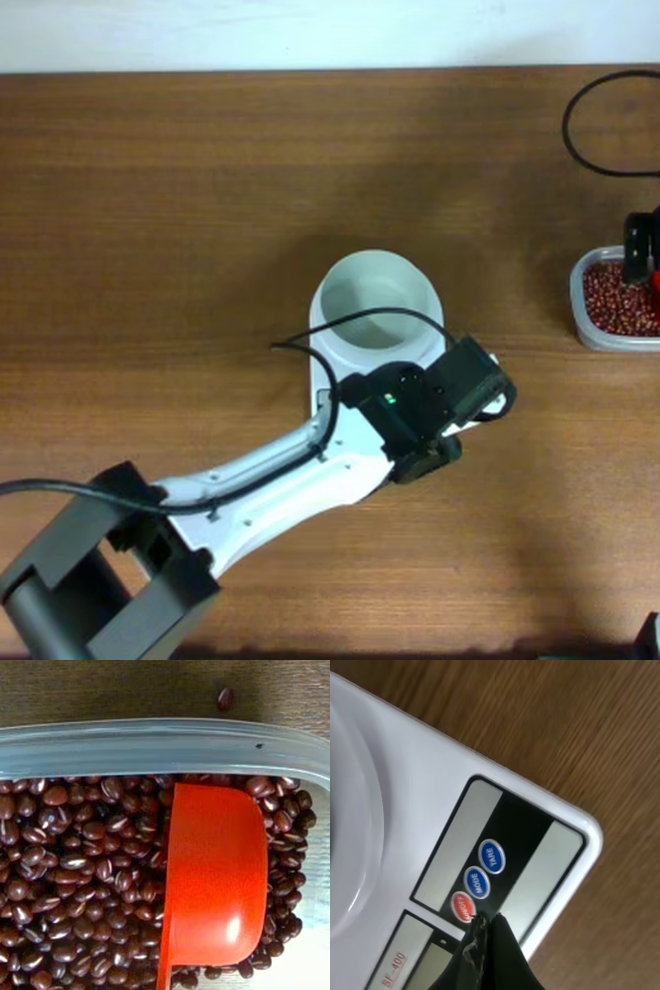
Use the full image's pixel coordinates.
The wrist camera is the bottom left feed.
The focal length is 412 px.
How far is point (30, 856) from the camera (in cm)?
12.2
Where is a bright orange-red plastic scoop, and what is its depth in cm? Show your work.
Location: (209, 880)
Edges: (164, 913), (263, 922)
Size in the image = √((263 - 164)² + (922 - 913)²) = 99 px
Real size ≈ 2.9 cm
Depth = focal length × real size / size in the image = 412 × 2.9 / 99 = 12.1 cm
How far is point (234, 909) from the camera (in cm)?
11.4
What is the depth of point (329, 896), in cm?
19.5
